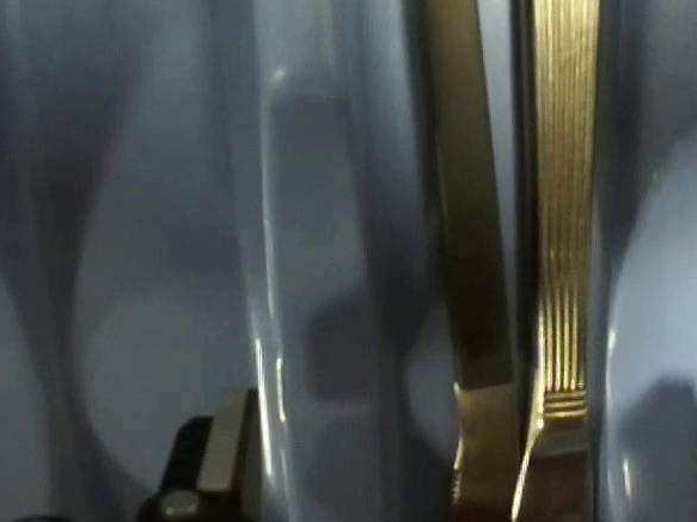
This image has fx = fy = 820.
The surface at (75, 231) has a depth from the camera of 16.2 centimeters.
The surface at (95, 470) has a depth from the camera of 17.4 centimeters.
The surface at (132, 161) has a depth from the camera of 15.9 centimeters.
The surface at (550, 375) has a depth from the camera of 16.7 centimeters.
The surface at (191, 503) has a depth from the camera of 11.2 centimeters.
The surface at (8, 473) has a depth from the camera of 16.6 centimeters.
